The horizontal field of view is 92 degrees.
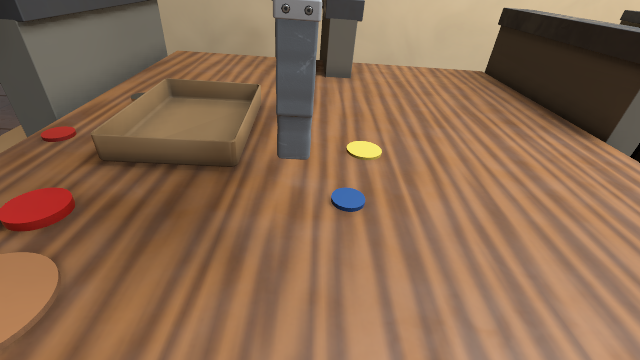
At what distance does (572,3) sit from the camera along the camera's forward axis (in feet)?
5.606

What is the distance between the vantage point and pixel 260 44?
1.788 meters

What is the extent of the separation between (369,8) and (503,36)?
1.077 meters

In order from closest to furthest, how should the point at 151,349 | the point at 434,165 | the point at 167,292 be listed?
1. the point at 151,349
2. the point at 167,292
3. the point at 434,165

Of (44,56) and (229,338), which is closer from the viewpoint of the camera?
(229,338)

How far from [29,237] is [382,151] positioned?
15.01 inches

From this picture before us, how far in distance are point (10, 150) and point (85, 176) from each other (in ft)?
0.399

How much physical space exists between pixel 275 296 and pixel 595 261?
0.943ft

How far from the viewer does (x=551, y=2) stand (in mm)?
1704

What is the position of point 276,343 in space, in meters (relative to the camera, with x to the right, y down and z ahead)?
(-0.028, 0.105, 0.200)

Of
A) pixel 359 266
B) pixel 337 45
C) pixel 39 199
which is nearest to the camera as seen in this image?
pixel 359 266

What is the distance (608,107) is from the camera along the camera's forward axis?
0.518m

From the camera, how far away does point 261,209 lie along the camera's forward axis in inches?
12.21

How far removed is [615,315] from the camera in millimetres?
236

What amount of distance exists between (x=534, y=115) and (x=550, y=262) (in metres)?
0.435

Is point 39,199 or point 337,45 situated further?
point 337,45

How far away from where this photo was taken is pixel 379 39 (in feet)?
5.866

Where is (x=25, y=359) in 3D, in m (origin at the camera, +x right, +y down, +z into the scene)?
(-0.172, 0.105, 0.182)

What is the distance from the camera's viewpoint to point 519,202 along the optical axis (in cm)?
35.2

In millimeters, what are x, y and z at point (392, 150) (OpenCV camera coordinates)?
(102, -41, 437)

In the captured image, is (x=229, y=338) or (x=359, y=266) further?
(x=359, y=266)

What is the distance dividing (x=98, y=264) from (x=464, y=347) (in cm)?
27.3

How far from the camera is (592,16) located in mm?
1747
